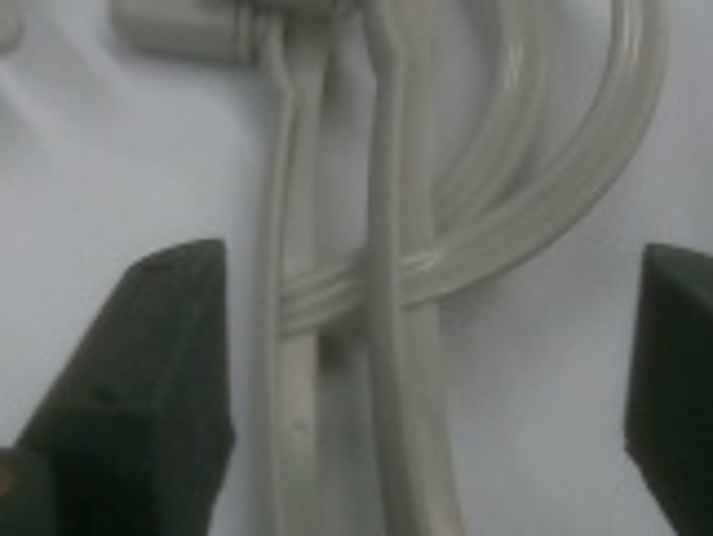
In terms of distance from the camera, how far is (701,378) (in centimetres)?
8.7

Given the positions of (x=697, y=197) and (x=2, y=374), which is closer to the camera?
(x=2, y=374)

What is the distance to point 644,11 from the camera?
189mm

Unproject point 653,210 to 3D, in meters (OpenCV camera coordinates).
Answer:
(0.055, -0.011, 0.178)

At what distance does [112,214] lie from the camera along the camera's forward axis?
167 millimetres

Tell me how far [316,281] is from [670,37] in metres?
0.097

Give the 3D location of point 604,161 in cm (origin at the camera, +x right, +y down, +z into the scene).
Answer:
(4.4, -1.9, 16.9)

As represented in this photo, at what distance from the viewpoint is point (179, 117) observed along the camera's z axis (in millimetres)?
178

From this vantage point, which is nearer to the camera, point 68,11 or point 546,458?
point 546,458

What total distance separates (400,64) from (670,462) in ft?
0.316

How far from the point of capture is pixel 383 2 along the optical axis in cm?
17.8

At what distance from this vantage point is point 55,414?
71 millimetres

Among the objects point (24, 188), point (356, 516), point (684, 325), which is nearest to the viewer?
point (684, 325)

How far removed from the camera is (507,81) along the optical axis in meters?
0.182

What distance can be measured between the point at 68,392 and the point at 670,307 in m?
0.056

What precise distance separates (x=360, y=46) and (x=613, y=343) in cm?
7.4

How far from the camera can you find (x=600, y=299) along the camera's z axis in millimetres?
169

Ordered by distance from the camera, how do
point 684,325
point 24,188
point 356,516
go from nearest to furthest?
point 684,325 < point 356,516 < point 24,188

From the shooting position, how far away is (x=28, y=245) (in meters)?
0.163

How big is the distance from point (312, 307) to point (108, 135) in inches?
2.12

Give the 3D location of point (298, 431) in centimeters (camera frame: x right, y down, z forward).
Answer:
(-0.9, 2.5, 14.6)

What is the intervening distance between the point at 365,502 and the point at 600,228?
0.218 feet

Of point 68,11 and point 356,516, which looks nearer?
point 356,516
